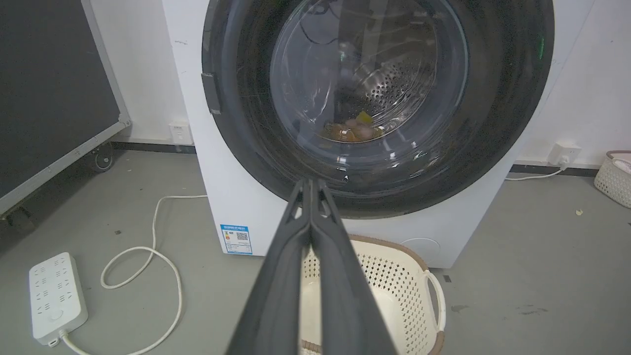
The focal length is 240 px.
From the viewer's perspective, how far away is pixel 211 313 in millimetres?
551

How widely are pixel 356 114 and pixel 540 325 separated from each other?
2.186ft

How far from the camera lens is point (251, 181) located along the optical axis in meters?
0.504

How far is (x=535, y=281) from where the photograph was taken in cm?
63.6

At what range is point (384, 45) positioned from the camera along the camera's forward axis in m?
0.379

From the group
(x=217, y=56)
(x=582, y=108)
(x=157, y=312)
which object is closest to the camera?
(x=217, y=56)

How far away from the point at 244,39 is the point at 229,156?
0.217 meters

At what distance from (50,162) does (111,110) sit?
31.9 cm

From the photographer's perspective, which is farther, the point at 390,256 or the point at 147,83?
the point at 147,83

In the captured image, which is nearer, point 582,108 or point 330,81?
point 330,81

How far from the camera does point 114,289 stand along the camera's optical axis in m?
0.589

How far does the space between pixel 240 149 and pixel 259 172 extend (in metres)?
0.055

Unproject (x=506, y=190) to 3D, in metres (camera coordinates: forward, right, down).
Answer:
(0.960, 0.779, 0.073)

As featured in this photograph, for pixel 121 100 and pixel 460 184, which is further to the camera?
pixel 121 100

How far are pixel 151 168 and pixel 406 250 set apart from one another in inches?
42.11

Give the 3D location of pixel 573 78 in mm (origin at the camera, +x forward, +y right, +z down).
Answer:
(838, 962, -354)

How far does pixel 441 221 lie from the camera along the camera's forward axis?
1.758 ft

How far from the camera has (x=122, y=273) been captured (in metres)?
0.627

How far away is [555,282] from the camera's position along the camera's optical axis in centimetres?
63.0

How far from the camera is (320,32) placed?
0.370 m

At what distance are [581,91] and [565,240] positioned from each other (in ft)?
1.927

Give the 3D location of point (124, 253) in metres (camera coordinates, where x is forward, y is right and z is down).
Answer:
(0.679, -0.550, 0.233)

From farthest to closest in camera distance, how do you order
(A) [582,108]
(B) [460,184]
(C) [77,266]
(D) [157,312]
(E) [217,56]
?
1. (A) [582,108]
2. (C) [77,266]
3. (D) [157,312]
4. (B) [460,184]
5. (E) [217,56]
